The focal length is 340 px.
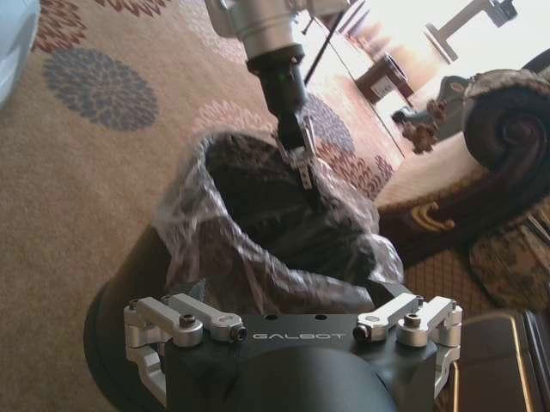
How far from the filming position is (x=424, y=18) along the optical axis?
3.021m

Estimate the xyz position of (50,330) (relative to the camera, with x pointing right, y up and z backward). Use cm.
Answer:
(-31.2, -17.3, -46.9)

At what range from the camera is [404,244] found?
1.036 m

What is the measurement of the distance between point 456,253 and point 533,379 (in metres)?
0.620

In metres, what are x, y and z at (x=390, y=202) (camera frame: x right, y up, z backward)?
(0.375, 0.017, -1.063)

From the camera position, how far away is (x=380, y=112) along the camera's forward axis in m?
2.366

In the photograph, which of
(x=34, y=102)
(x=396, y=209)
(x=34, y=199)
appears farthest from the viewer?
(x=396, y=209)

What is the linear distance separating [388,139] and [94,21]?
5.673 ft

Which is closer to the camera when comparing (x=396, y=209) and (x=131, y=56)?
(x=131, y=56)

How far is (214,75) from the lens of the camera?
1135 mm

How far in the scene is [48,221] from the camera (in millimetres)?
544

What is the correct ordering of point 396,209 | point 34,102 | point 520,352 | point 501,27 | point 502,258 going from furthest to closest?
point 501,27, point 396,209, point 502,258, point 34,102, point 520,352

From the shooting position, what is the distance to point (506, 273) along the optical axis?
0.879 metres

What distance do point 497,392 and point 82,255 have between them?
633mm

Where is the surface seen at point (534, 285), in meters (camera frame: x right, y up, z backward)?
(0.668, -0.197, -0.852)

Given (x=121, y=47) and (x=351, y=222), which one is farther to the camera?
(x=121, y=47)

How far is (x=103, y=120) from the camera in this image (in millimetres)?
725

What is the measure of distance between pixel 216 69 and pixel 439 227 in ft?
2.913

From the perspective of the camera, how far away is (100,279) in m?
0.552

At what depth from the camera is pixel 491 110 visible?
0.814m

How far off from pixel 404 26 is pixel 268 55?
3.400 metres

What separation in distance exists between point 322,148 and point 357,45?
225.9 cm

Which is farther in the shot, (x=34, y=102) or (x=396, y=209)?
(x=396, y=209)
